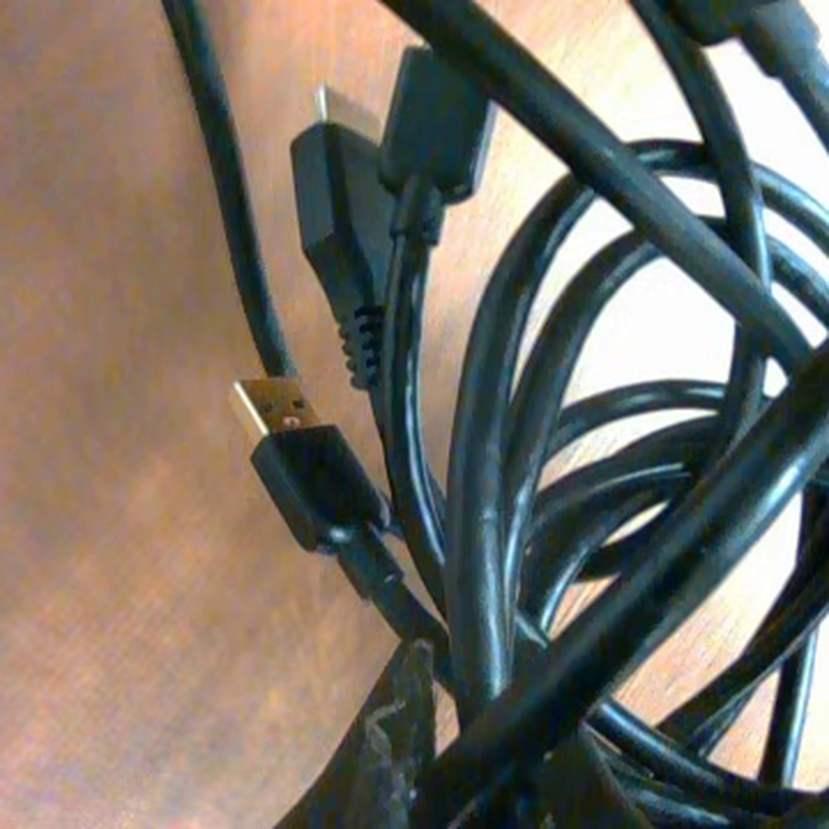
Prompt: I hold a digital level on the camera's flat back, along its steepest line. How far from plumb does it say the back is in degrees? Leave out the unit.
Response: 81

